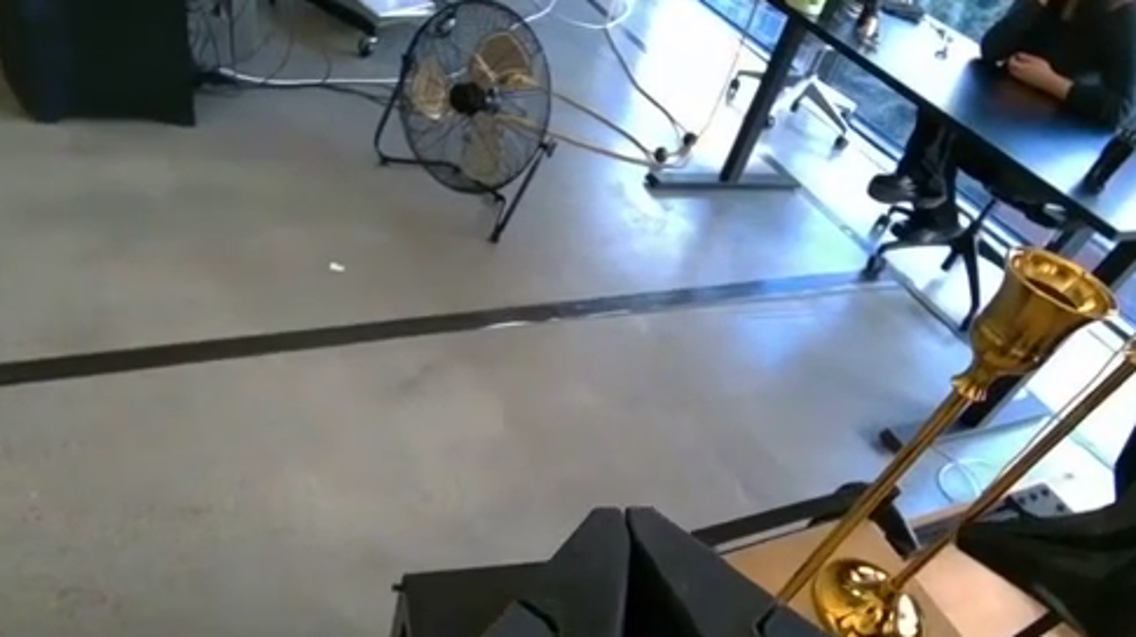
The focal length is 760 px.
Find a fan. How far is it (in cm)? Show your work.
Position in the image: (471, 99)
Opposite edges: (433, 173), (527, 24)
Span in pixels = sqrt((527 - 433)^2 + (173 - 24)^2) = 176 px
Physical span: about 52.5 cm
Depth = focal length * physical span / span in pixels = 760 * 52.5 / 176 = 226.7 cm
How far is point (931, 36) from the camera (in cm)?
242.0
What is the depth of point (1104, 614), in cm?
33.2
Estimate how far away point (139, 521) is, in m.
1.41
